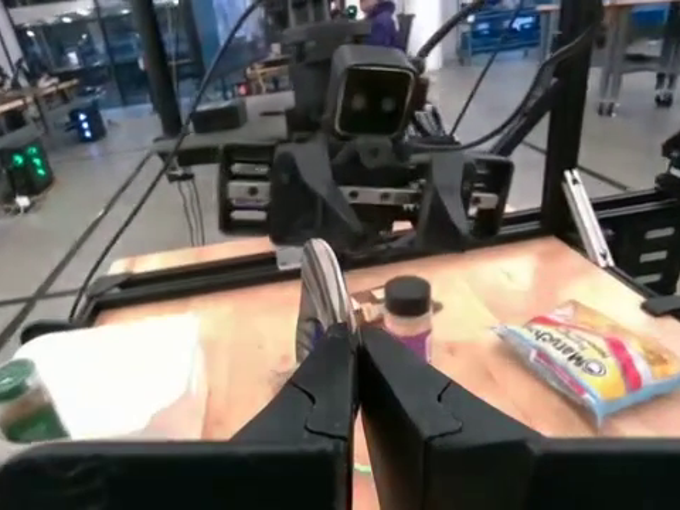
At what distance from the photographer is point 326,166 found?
0.25 meters

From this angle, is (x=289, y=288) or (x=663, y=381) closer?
(x=663, y=381)

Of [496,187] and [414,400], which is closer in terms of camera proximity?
[414,400]

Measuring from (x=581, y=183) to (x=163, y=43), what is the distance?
0.87m

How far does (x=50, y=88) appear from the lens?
4.85 metres

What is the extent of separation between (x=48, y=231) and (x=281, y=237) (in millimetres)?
3811

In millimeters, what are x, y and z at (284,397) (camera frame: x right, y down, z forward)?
(-9, 22, 69)

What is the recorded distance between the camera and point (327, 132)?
294 millimetres

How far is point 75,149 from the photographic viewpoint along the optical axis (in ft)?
17.70

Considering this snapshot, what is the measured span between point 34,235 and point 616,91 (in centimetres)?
524.1

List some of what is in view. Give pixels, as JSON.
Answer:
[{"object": "metal spoon", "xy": [318, 289]}]

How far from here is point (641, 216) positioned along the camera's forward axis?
0.76m

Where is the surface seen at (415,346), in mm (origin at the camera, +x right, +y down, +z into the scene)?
(73, 90, 456)

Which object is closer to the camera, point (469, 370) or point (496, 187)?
point (496, 187)

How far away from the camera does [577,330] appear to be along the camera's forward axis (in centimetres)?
47.5

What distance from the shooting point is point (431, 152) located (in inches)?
11.41

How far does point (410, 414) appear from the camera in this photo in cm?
6.6

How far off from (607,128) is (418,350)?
4279 mm
